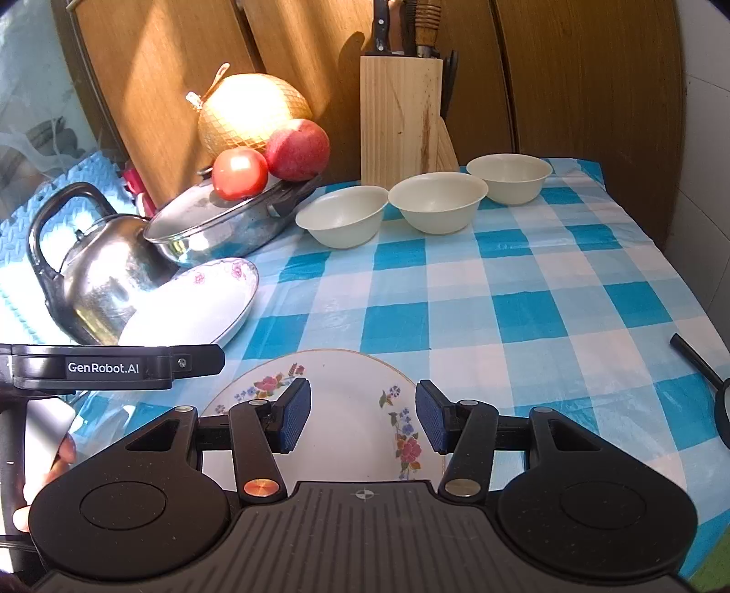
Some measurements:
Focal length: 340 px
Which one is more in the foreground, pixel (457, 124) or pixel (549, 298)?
Pixel (549, 298)
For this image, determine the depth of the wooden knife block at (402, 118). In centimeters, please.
41.9 cm
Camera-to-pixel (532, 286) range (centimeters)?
28.3 cm
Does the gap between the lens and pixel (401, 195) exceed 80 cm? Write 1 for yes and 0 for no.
0
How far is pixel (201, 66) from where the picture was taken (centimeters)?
44.5 cm
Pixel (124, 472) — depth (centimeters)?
5.1 cm
